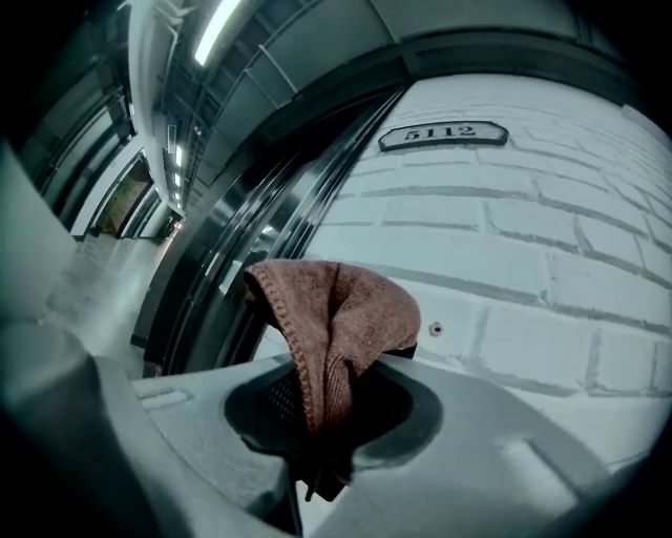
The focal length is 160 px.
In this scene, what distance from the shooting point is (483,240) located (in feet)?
0.41

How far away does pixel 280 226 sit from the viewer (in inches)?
9.64

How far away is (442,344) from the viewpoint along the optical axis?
0.11m

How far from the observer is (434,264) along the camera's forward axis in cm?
14.2

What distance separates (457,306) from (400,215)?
127 mm

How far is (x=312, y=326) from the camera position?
0.07 metres

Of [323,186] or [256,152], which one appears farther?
[256,152]

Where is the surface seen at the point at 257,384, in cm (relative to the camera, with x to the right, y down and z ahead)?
(-3.2, 4.8, 5.3)

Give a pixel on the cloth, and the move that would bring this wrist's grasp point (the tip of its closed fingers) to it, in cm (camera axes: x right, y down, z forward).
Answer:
[341, 316], offset (0.9, -2.9, -3.0)

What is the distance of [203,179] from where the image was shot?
9.728 ft

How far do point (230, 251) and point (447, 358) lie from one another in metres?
1.13

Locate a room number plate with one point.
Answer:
(443, 133)

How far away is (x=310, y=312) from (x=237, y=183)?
228.8 centimetres

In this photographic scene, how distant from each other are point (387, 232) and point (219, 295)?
0.98 m

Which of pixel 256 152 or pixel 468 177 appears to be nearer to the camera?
pixel 468 177

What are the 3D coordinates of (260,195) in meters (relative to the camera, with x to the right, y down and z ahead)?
(-0.532, -0.508, 0.993)

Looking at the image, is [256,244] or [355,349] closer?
[355,349]

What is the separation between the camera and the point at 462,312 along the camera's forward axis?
0.363 feet

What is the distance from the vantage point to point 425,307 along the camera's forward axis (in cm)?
13.0
